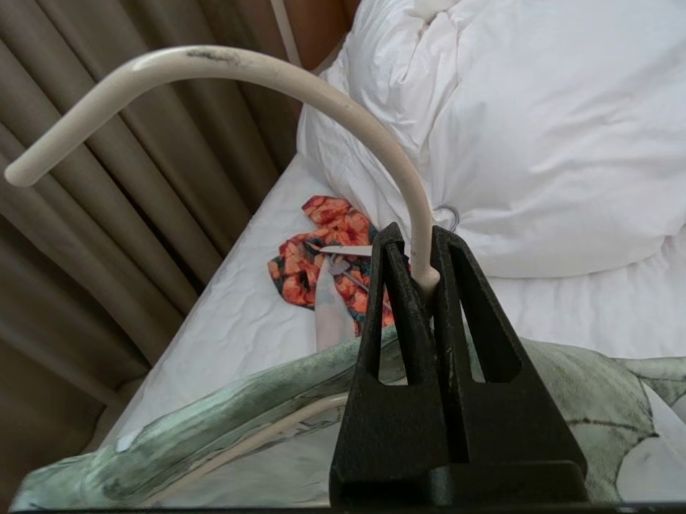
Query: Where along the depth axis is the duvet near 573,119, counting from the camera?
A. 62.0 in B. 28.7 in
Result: B
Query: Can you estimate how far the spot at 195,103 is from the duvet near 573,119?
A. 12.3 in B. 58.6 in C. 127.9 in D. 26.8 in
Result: B
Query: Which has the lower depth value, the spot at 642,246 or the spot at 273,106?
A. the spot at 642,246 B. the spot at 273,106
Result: A
